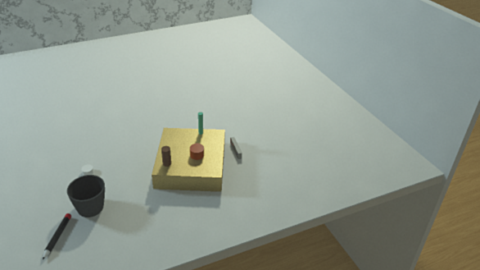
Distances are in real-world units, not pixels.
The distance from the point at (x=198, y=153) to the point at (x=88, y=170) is 28.2cm.
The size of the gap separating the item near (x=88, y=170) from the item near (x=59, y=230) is 13.2cm.
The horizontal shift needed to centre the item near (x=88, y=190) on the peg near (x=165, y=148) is 19.7cm.
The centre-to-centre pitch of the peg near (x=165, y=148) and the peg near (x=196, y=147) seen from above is 7.9cm.
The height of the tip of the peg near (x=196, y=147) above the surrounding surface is 2.3cm.
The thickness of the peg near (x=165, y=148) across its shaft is 2.2cm.
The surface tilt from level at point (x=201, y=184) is 90 degrees.
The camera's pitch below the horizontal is 38 degrees.
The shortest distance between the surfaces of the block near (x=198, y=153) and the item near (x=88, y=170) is 16.0cm.
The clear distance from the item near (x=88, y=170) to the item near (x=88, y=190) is 7.4cm.
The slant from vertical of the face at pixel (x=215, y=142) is 90 degrees.
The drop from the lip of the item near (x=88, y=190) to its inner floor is 5.9cm.
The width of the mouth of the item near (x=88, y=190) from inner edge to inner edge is 7.6cm.
